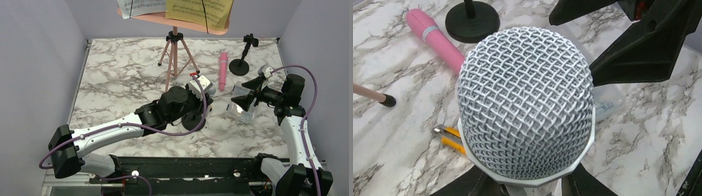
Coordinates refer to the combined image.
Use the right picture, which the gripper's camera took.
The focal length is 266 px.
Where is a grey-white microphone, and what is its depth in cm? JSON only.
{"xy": [526, 101], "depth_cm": 8.2}
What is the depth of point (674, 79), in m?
0.515
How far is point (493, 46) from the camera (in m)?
0.091
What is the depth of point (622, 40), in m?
0.209
